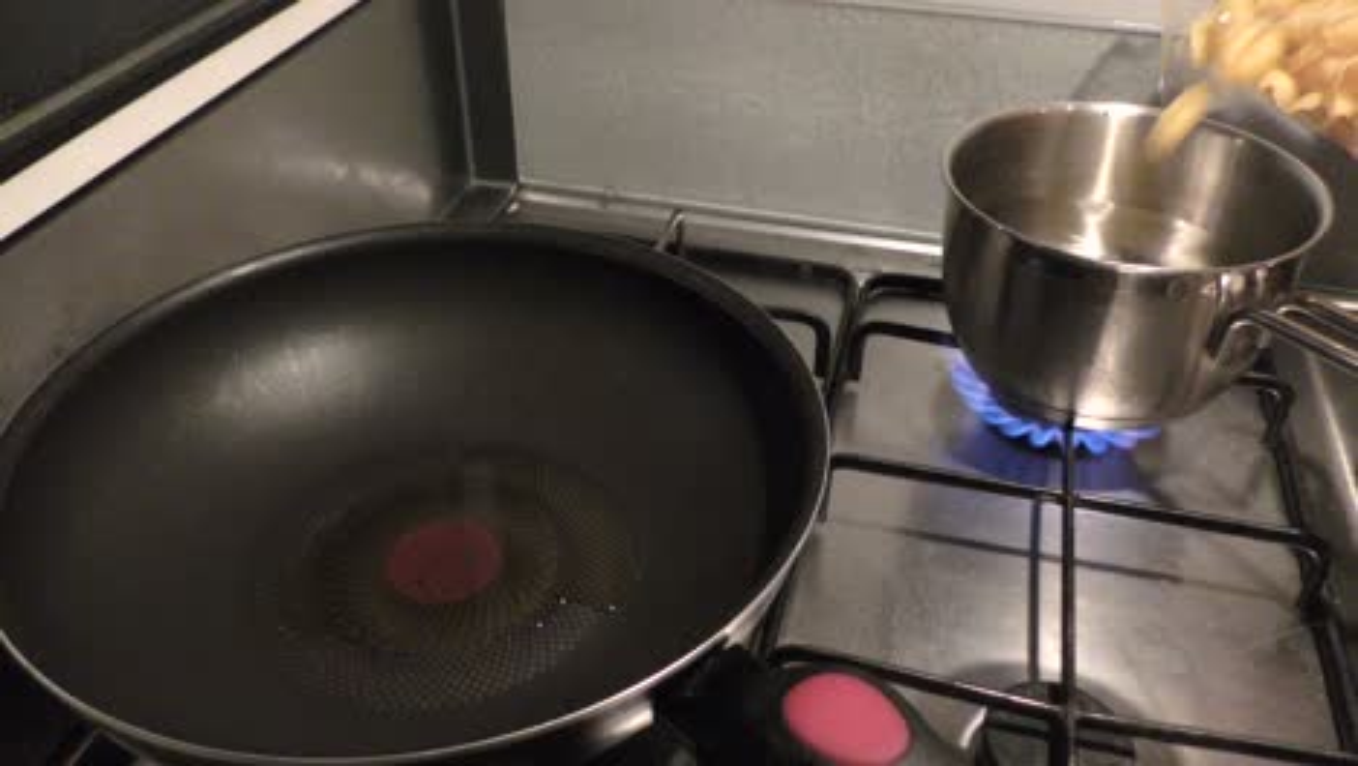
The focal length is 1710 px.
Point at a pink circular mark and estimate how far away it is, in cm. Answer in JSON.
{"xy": [445, 561], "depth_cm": 62.9}
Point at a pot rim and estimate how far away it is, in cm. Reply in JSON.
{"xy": [1141, 111], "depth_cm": 74.2}
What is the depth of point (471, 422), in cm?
68.9
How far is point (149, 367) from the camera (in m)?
0.64
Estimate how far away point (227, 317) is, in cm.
66.5
